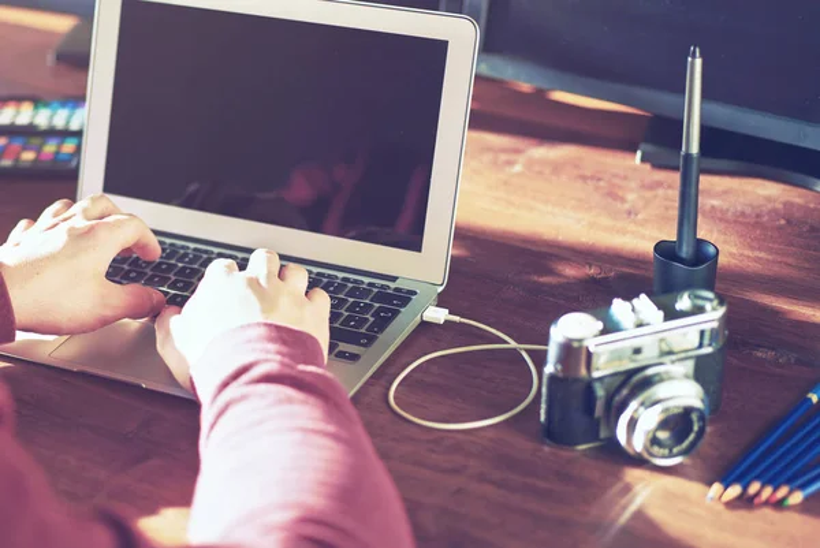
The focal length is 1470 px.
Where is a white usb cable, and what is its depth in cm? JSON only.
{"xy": [510, 345], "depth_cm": 104.0}
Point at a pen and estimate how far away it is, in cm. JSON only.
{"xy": [689, 160], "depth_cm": 101.6}
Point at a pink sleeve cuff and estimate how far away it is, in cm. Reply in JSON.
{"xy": [252, 349], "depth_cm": 89.8}
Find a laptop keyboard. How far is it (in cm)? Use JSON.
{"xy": [343, 291], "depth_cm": 108.0}
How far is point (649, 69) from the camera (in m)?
1.262
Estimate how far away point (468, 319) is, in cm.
108.1
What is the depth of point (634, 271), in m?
1.148
